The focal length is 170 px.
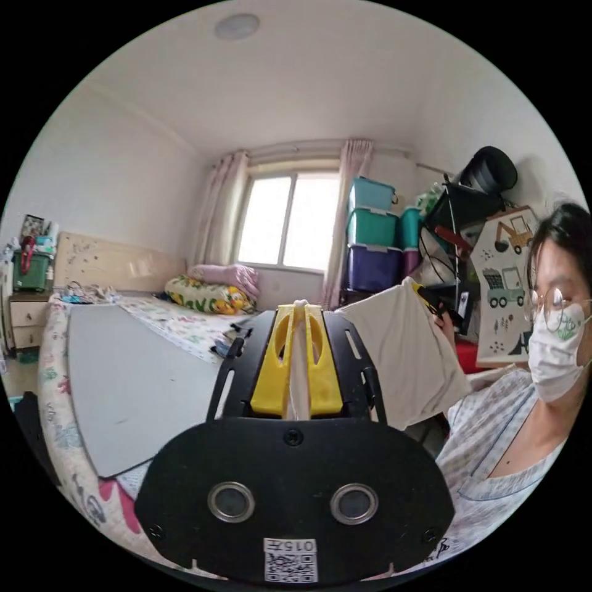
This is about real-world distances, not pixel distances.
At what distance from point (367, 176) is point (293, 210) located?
1654mm

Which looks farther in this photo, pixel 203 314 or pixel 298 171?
pixel 298 171

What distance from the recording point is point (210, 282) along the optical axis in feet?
8.941

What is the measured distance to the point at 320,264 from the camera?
3196 mm

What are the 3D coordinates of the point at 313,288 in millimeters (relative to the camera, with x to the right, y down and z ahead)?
(284, -231, 3033)

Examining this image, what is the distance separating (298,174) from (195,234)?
2.792m

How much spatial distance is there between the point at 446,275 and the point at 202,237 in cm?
432.7

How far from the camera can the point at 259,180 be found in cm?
366.0

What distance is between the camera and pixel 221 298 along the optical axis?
7.764ft

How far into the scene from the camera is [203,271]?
2806 millimetres

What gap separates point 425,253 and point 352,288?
919 mm

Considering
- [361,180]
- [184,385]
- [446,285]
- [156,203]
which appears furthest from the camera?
[156,203]

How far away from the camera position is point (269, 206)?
11.722 feet

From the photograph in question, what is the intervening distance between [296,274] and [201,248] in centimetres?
228.0

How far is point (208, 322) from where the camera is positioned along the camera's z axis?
175.3 cm

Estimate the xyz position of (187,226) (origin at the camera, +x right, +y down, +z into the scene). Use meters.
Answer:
(-2.758, -1.893, 3.600)

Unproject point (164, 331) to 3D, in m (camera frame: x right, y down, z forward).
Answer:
(-1.090, 0.246, 1.166)

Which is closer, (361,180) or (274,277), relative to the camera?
(361,180)

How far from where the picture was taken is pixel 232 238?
3.643m

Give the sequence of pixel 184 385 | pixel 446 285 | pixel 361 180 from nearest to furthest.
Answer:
pixel 184 385
pixel 446 285
pixel 361 180

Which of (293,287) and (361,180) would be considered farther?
(293,287)

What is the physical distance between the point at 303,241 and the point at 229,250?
1653 mm

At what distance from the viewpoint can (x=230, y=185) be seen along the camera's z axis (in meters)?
3.325
